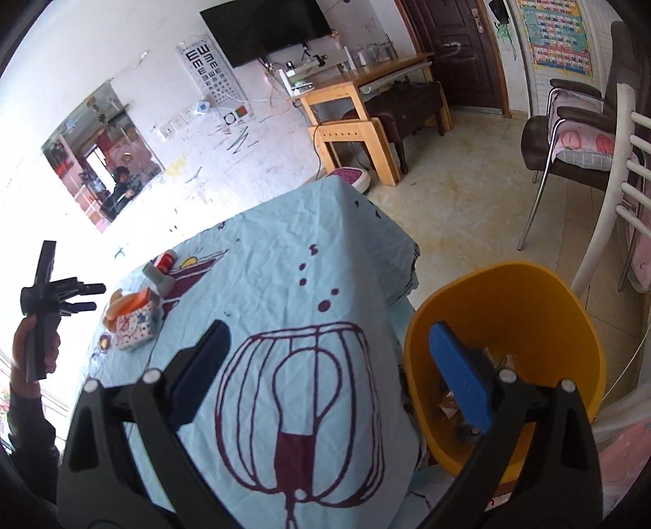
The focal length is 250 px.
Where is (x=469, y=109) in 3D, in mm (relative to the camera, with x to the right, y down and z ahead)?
(1471, -1556, 2004)

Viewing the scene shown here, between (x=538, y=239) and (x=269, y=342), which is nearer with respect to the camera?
(x=269, y=342)

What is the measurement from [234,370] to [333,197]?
198 millimetres

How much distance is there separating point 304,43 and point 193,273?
204.4 cm

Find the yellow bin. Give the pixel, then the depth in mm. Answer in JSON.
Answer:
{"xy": [500, 301], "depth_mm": 281}

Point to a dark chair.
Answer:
(536, 144)

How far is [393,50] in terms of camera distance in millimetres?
1826

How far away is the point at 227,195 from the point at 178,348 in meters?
1.555

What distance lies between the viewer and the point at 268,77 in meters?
1.407

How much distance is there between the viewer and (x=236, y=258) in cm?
27.0

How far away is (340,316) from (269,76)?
1.873m

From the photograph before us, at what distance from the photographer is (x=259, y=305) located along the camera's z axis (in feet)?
0.665

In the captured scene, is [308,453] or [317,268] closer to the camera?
[308,453]

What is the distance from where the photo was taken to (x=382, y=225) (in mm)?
360

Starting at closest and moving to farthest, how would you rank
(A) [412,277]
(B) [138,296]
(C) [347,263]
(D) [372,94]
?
(C) [347,263] → (B) [138,296] → (A) [412,277] → (D) [372,94]

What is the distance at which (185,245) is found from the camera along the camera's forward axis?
0.369m

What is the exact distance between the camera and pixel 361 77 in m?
1.206

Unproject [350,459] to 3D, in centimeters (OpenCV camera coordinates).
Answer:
(1.0, 10.5, 9.9)

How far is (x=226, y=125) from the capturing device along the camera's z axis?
138.2 centimetres
